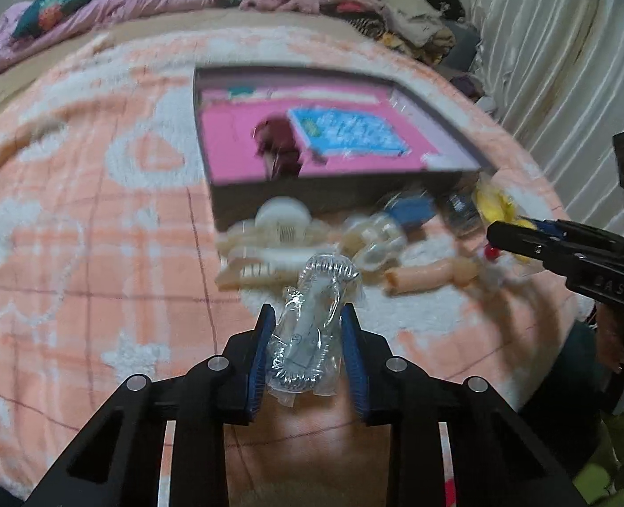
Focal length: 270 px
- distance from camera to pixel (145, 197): 17cm
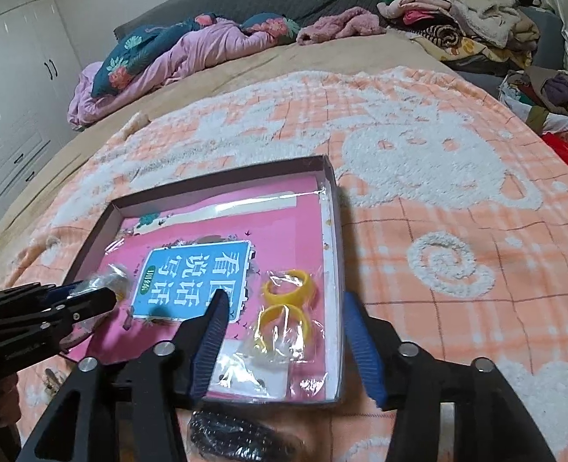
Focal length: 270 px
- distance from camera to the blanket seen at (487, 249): 18cm
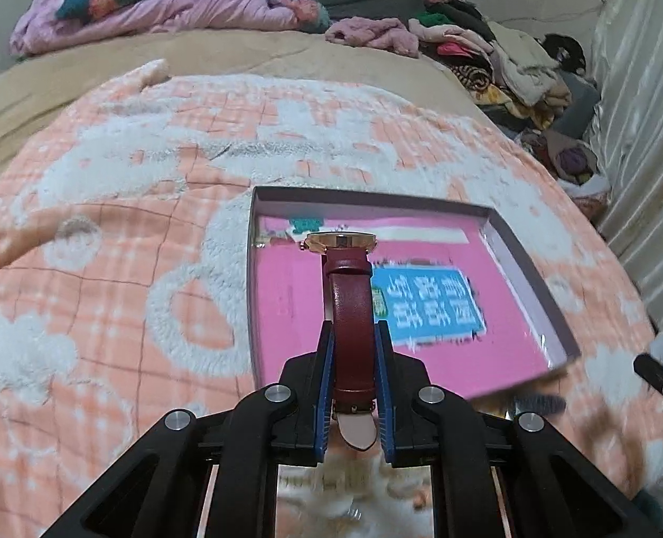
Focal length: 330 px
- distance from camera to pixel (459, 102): 85cm
